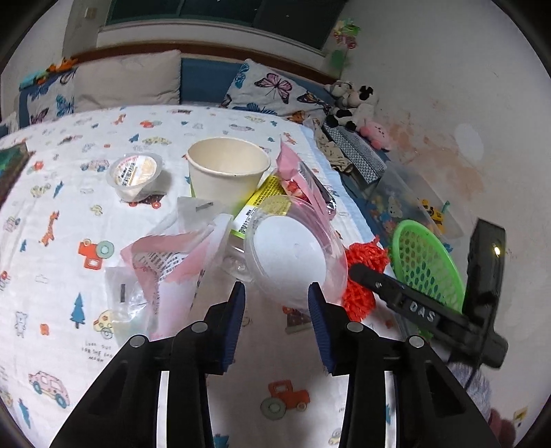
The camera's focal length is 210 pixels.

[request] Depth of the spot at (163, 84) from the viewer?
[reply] 72.5 cm
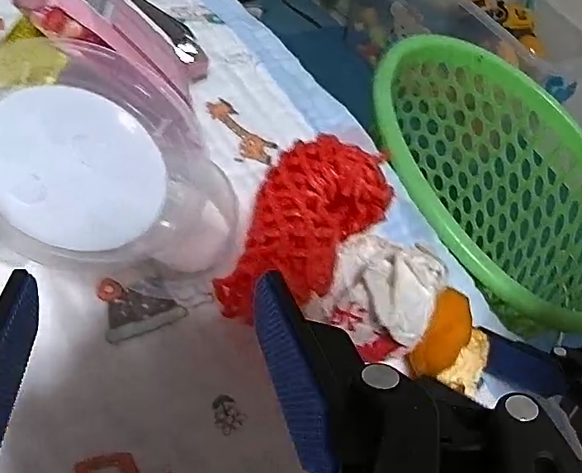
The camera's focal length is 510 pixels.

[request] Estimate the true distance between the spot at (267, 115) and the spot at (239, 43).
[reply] 7.2 cm
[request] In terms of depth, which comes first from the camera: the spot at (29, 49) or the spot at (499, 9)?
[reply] The spot at (29, 49)
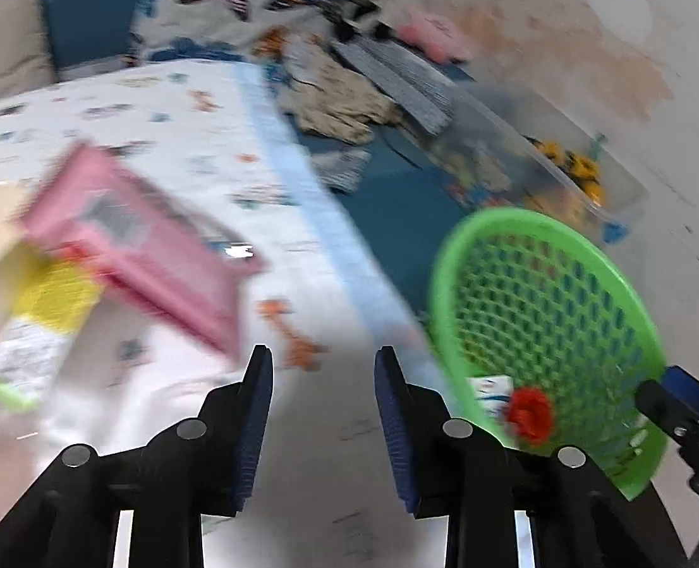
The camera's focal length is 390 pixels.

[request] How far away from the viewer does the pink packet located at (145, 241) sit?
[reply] 15.9 cm
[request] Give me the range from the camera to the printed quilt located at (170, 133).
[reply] 31.4 cm
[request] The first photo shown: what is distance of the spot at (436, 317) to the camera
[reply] 10.8 cm
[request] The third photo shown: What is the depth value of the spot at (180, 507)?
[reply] 5.3 cm
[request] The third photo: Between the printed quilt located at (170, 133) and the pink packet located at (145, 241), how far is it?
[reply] 20.9 cm
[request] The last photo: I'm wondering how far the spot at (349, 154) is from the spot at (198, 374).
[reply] 75.1 cm
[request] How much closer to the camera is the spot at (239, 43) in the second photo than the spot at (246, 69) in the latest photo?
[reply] 9.1 cm
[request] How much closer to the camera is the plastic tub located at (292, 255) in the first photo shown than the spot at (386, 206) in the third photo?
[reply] 62.3 cm
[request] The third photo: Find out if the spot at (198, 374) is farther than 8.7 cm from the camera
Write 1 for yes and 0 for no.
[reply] 1
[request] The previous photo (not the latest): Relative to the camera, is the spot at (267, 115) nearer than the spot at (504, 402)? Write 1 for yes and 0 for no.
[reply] 0
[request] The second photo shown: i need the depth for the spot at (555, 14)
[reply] 83.8 cm
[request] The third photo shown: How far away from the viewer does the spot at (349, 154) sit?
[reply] 85.5 cm
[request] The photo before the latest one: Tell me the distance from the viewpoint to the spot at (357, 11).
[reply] 90.5 cm
